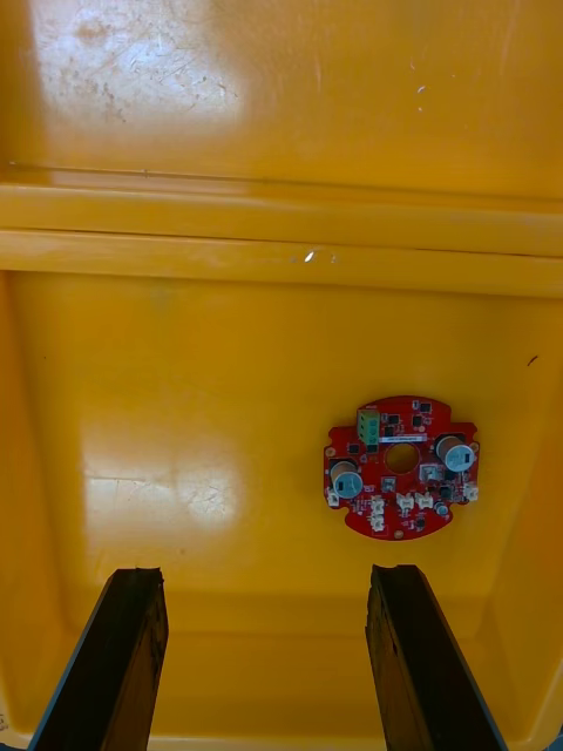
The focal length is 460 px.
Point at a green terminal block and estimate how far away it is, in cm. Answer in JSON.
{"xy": [368, 424], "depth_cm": 25.3}
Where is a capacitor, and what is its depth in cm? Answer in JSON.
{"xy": [452, 452], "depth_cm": 25.1}
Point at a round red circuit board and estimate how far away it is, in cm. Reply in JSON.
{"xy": [395, 467], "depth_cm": 27.2}
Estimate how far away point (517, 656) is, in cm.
29.1
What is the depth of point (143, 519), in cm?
29.1
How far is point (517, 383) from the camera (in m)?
0.26
